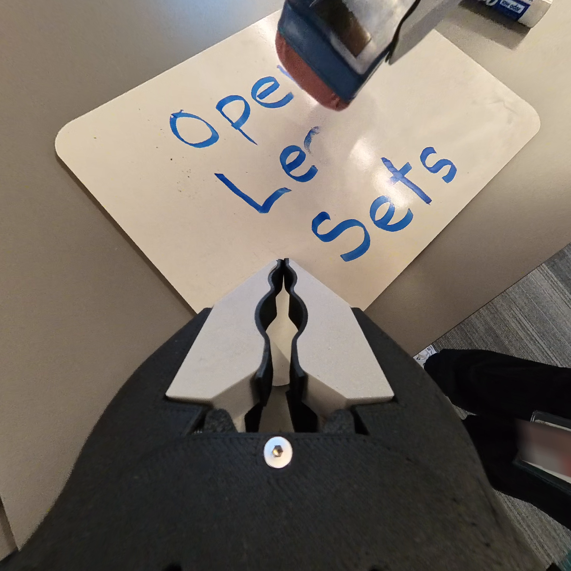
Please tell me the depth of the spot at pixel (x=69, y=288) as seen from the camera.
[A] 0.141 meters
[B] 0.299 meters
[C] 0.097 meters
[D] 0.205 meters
A
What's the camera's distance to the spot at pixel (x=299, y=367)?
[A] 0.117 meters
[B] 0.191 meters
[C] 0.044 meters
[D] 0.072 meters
D
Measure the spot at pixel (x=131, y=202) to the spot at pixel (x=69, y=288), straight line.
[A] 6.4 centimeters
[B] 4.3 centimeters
A
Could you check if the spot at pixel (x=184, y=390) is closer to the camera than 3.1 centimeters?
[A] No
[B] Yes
A
